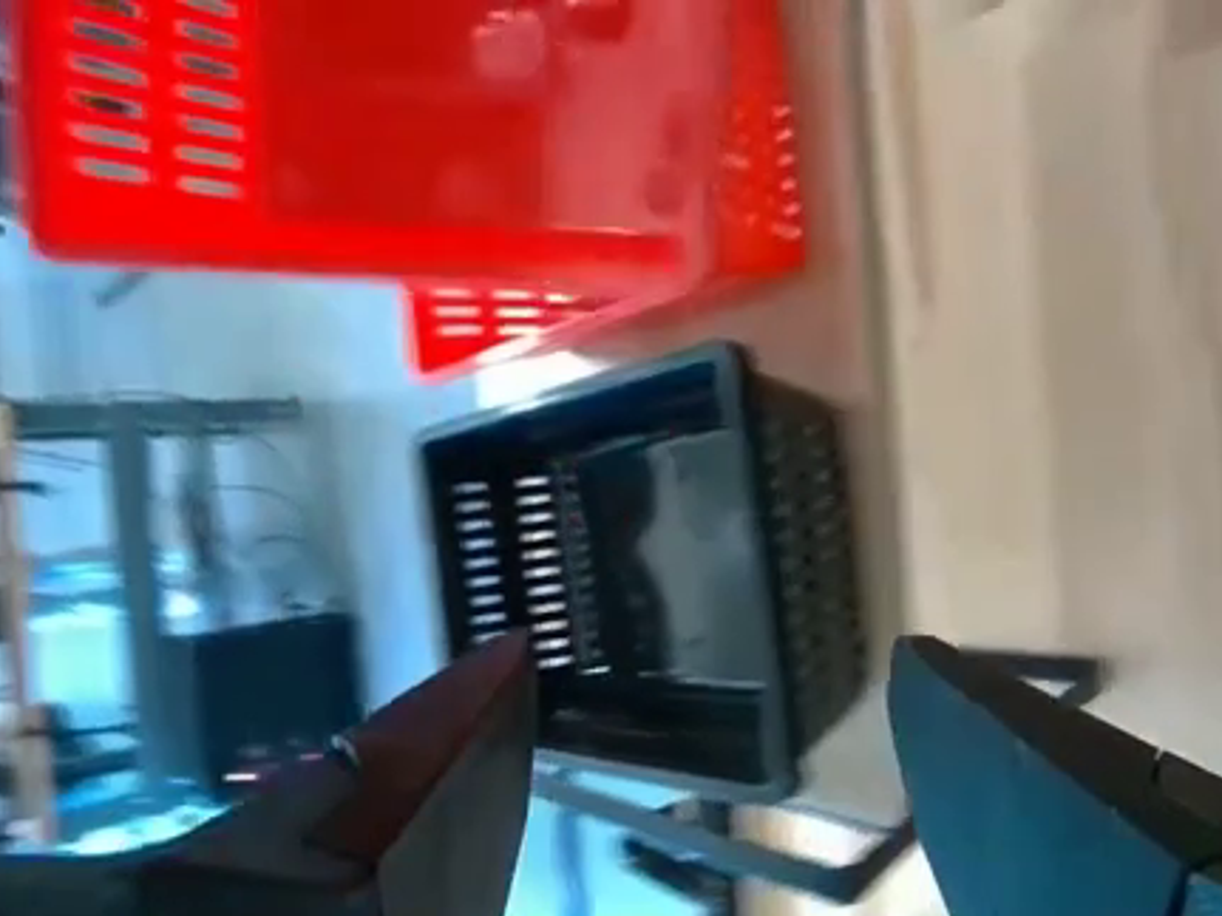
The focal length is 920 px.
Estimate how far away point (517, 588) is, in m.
0.340
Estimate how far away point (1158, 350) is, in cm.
33.5
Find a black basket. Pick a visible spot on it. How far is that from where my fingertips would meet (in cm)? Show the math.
Where the fingertips would meet: at (732, 680), depth ≈ 11.0 cm
Black basket: at (645, 537), depth ≈ 32.1 cm
Ahead = object depth - fingertip depth = 32.1 - 11.0 = 21.1 cm
Right of the fingertips ≈ -1.1 cm
Down from the fingertips ≈ -1.3 cm
Total distance = √(ahead² + right² + down²) = √(21.1² + (-1.1)² + (-1.3)²) = 21.2 cm
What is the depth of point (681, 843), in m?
0.281
